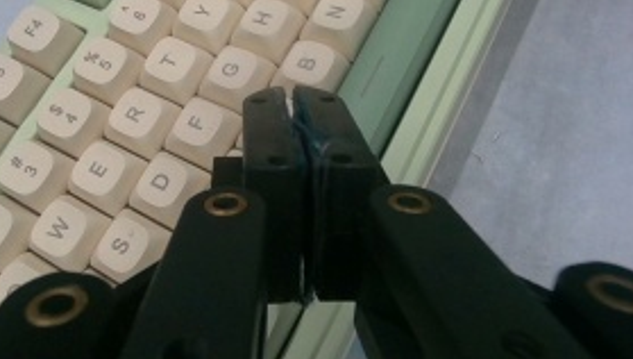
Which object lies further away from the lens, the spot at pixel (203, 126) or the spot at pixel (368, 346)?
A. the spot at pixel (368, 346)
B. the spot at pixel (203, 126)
B
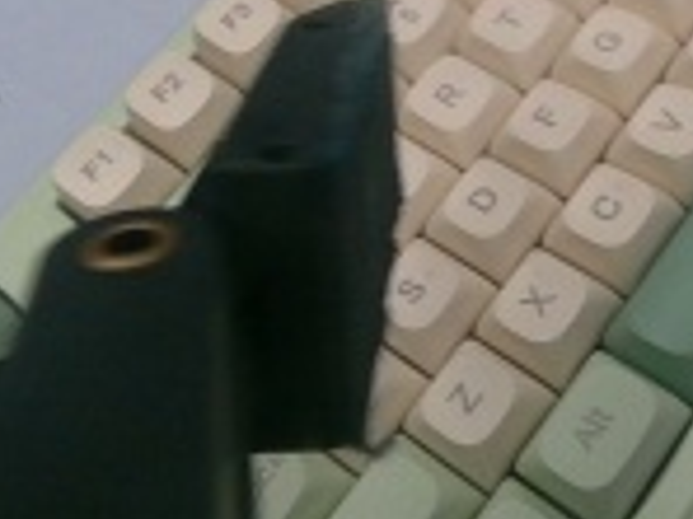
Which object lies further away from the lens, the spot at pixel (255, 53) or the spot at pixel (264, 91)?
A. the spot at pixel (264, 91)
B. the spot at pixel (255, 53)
B
